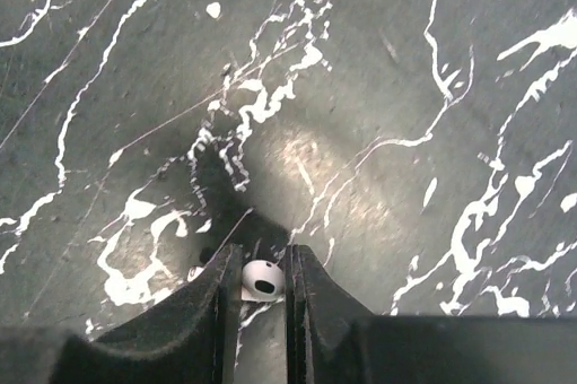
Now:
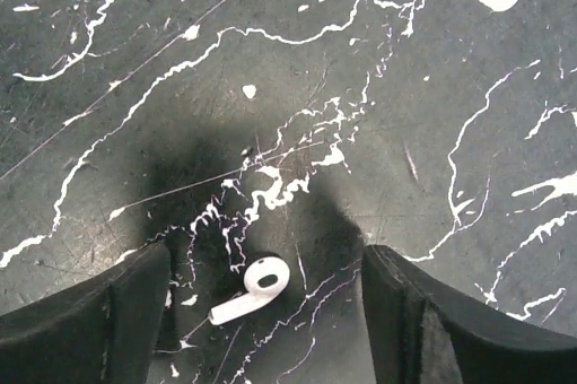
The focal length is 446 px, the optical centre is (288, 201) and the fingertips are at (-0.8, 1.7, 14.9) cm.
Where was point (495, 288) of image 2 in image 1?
[500, 155]
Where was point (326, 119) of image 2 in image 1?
[295, 21]
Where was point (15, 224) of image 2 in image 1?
[24, 187]
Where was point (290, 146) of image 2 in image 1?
[266, 55]
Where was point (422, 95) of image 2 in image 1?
out of view
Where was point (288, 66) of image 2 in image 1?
out of view
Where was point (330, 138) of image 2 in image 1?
[303, 39]
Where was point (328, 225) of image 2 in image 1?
[321, 126]
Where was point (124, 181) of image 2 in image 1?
[116, 124]
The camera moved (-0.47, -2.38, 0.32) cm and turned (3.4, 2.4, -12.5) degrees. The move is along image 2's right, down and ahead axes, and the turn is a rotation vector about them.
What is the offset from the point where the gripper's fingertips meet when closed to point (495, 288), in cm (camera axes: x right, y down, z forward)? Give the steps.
Match in image 1: (500, 155)
Lens distortion: small
With the camera's turn undone = (500, 155) rotated by (-3.4, -2.4, 12.5) degrees = (479, 226)
Parallax in y = 226 - 288 = -62 px
Pixels from centre = 226 - 201 = 25 px
Depth = (focal length · move down - pixels from centre · move ahead) / parallax = (446 · (-2.38) - 25 · 0.32) / (-62) = (-1061.48 - 8) / (-62) = -1069.48 / (-62) = 17.2 cm
Right of the camera = (x - centre x) · depth / focal length = (495 - 288) · 17.2 / 446 = 8.0 cm
Down from the camera = (y - centre y) · depth / focal length = (288 - 201) · 17.2 / 446 = 3.4 cm
From the fingertips = (right, down, depth) - fingertips = (8.0, 3.4, 17.2) - (-0.8, 1.7, 14.9) = (8.8, 1.7, 2.3) cm
Between the fingers? no
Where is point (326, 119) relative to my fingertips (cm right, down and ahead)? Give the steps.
Match in image 1: (295, 21)
Lens distortion: small
With the camera's turn undone = (295, 21) rotated by (-3.4, -2.4, 12.5) degrees = (312, 55)
Parallax in y = 55 - 119 = -64 px
Pixels from centre = 55 - 201 = -146 px
Depth = (focal length · move down - pixels from centre · move ahead) / parallax = (446 · (-2.38) - (-146) · 0.32) / (-64) = (-1061.48 - (-46.72)) / (-64) = -1014.76 / (-64) = 15.9 cm
Right of the camera = (x - centre x) · depth / focal length = (326 - 288) · 15.9 / 446 = 1.4 cm
Down from the camera = (y - centre y) · depth / focal length = (119 - 201) · 15.9 / 446 = -2.9 cm
From the fingertips = (right, down, depth) - fingertips = (1.4, -2.9, 15.9) - (-0.8, 1.7, 14.9) = (2.2, -4.6, 1.0) cm
Between the fingers? no
